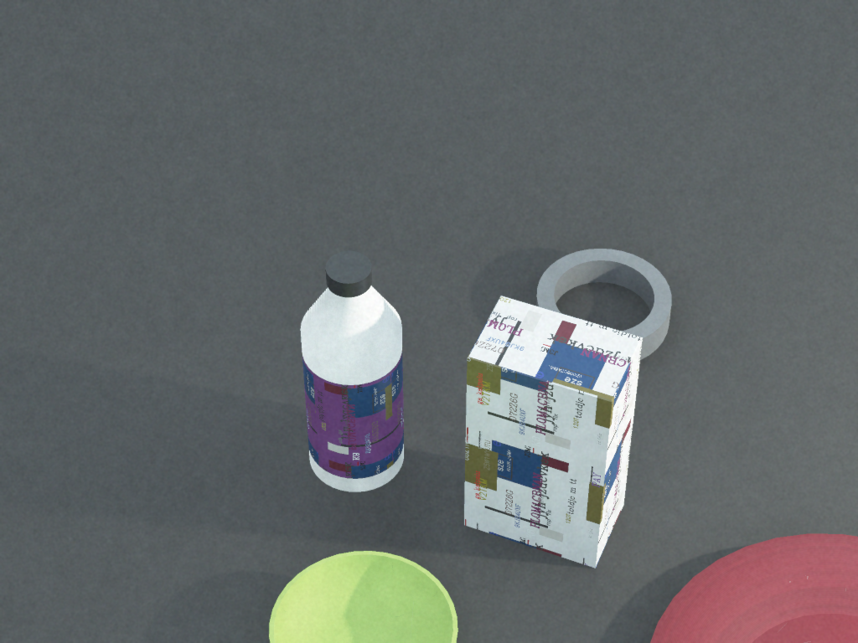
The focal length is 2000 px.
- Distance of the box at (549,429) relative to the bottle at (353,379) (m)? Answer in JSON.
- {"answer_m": 0.14}
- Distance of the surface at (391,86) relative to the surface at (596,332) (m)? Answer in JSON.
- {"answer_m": 0.50}
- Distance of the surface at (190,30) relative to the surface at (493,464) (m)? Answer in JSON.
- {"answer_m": 0.62}
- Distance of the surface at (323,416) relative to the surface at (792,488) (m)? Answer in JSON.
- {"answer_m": 0.34}
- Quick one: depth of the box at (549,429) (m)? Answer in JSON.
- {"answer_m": 1.29}
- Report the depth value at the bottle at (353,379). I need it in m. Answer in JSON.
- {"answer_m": 1.33}
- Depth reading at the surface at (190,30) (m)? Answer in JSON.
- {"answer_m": 1.77}
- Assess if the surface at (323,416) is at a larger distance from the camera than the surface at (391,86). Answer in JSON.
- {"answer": false}
